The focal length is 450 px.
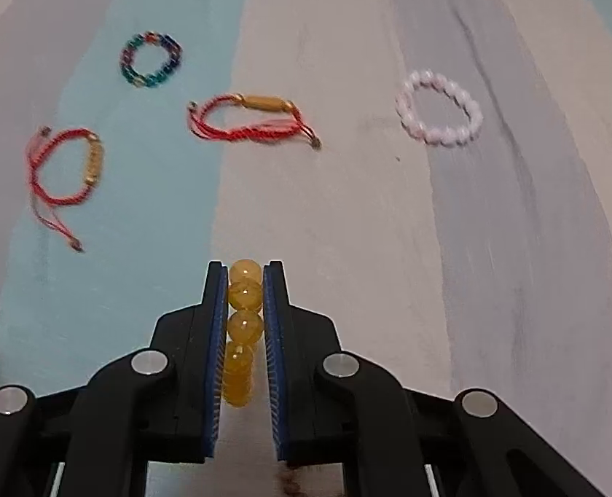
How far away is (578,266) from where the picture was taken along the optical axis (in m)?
0.276

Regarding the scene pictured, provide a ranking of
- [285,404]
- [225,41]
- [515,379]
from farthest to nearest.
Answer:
[225,41] > [515,379] > [285,404]

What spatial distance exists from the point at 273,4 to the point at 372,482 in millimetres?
421

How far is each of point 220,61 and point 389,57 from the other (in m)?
0.144

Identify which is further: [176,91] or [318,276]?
[176,91]

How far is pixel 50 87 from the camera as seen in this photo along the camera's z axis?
12.84 inches

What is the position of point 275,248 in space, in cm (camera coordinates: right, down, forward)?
(-1.8, 0.0, 27.5)

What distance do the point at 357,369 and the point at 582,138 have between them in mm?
348

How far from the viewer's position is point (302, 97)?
0.326 m

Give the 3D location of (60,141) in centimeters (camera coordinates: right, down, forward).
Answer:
(-18.6, -7.7, 29.7)

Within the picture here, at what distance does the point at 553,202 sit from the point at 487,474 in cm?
29.3

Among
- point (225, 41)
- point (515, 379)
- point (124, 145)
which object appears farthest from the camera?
point (225, 41)

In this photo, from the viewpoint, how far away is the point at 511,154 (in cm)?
31.1

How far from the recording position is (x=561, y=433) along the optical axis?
23.4 cm

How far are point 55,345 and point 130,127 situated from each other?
0.169 metres

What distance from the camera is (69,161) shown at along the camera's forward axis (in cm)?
29.1

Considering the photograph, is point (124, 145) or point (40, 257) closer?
point (40, 257)

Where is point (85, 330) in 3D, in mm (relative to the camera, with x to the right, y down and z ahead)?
(-132, 55, 249)

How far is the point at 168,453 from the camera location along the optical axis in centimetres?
6.7

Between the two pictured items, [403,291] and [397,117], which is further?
[397,117]

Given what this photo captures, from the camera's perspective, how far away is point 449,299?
26.8cm

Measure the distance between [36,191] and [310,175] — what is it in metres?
0.197

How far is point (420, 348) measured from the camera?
256 mm
